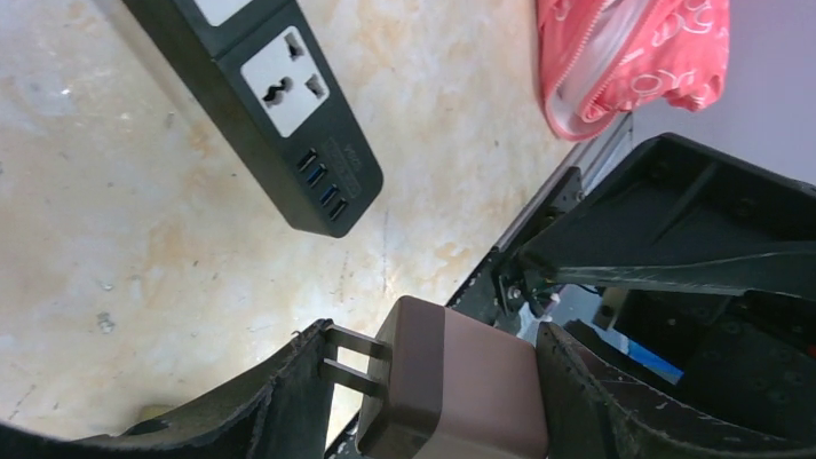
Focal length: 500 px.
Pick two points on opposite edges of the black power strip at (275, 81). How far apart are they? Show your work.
Real span ≈ 5.6 cm
Edge pixels: (217, 125), (320, 49)
Span in pixels = √((320 - 217)² + (125 - 49)²) = 128 px
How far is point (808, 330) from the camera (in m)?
0.177
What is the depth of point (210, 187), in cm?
22.1
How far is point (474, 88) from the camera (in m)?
0.377
